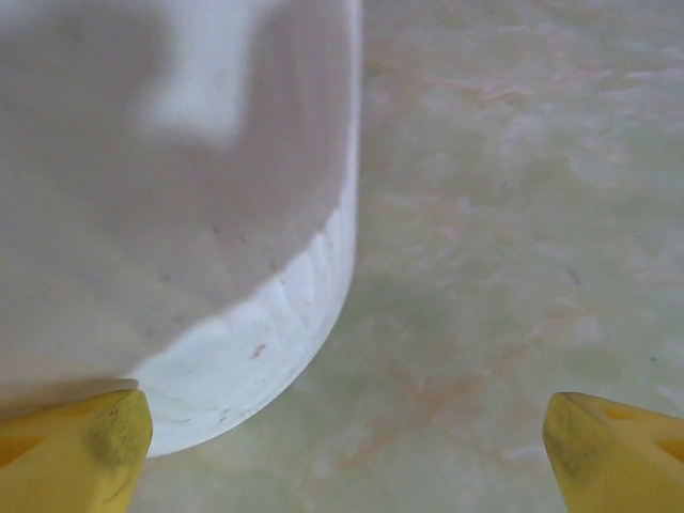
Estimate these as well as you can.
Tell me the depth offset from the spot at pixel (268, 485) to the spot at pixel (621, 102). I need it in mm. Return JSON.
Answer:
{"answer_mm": 82}
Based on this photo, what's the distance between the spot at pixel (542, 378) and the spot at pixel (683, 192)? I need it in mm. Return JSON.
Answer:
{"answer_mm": 138}
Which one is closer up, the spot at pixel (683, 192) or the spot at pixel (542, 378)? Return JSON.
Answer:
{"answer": "spot at pixel (542, 378)"}
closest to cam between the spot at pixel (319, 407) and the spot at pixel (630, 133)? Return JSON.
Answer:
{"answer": "spot at pixel (319, 407)"}
